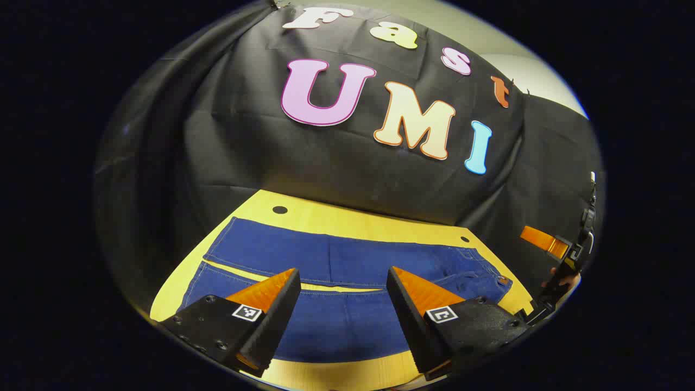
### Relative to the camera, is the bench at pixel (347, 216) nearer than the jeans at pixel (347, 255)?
No.

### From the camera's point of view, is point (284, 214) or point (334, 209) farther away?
point (334, 209)

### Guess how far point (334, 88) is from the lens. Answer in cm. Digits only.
48.8

